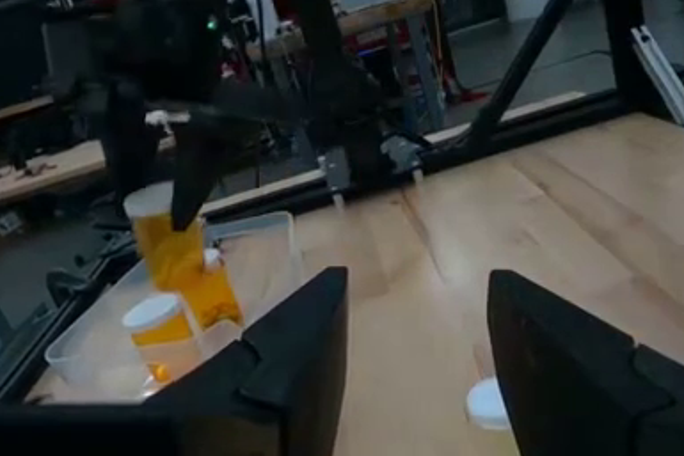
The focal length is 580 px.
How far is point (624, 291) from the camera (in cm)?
41.9
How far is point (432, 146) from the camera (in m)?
0.81
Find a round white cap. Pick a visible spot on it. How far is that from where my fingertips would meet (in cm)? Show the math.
Where the fingertips would meet: at (430, 301), depth ~ 11.0 cm
Round white cap: at (157, 309), depth ~ 43.9 cm
Forward = object depth - fingertip depth = 43.9 - 11.0 = 32.9 cm
Right of the fingertips ~ -17.9 cm
Down from the fingertips ~ 6.4 cm
Distance = sqrt(forward**2 + right**2 + down**2) = sqrt(32.9**2 + (-17.9)**2 + 6.4**2) = 38.0 cm
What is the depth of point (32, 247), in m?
3.83
